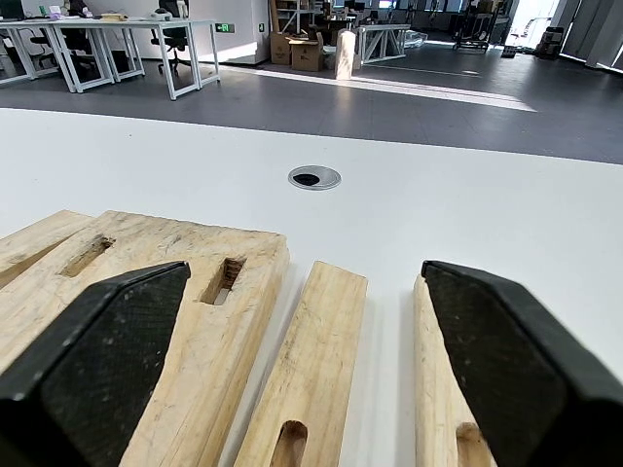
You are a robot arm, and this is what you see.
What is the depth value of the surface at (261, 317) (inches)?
about 6.4 in
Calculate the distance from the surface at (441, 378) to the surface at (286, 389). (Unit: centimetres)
about 6.9 cm
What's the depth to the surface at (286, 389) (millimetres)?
about 127 mm
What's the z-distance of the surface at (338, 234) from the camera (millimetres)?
about 248 mm
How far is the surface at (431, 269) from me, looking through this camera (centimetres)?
about 9.3 cm
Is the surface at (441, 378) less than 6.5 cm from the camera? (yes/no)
no
